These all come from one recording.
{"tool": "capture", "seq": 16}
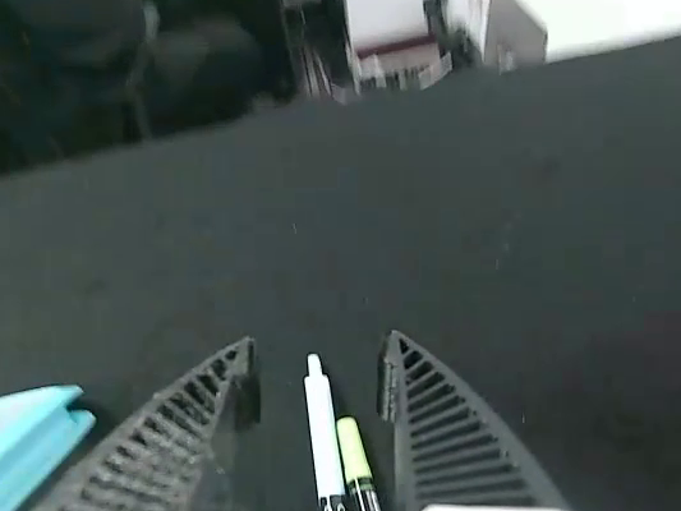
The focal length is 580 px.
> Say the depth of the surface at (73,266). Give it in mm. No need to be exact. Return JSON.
{"result_mm": 328}
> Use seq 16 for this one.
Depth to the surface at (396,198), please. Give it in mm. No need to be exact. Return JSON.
{"result_mm": 320}
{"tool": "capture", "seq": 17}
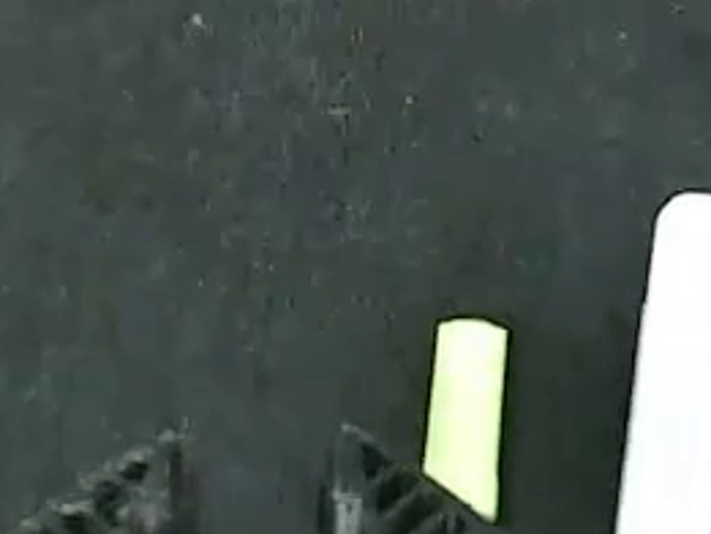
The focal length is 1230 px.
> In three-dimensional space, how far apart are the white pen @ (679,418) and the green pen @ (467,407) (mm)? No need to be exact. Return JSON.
{"result_mm": 29}
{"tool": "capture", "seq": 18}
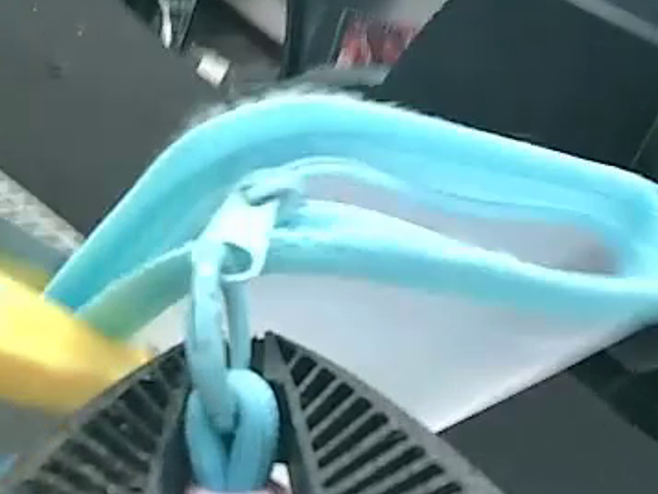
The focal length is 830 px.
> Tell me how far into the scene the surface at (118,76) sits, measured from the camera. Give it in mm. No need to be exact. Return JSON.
{"result_mm": 542}
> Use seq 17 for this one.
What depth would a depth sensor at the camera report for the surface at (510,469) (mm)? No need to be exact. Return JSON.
{"result_mm": 177}
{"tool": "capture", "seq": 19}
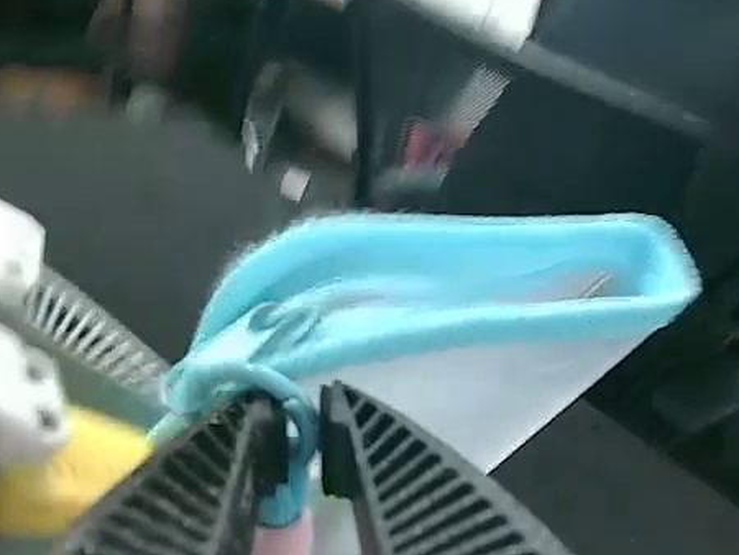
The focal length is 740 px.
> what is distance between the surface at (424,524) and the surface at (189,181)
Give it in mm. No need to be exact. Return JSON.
{"result_mm": 548}
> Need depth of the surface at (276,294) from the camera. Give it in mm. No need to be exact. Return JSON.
{"result_mm": 164}
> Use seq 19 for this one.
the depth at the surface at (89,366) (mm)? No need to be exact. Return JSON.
{"result_mm": 173}
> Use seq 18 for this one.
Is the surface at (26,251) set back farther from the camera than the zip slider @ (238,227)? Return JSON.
{"result": true}
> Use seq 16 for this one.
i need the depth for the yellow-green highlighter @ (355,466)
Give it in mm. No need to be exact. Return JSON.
{"result_mm": 228}
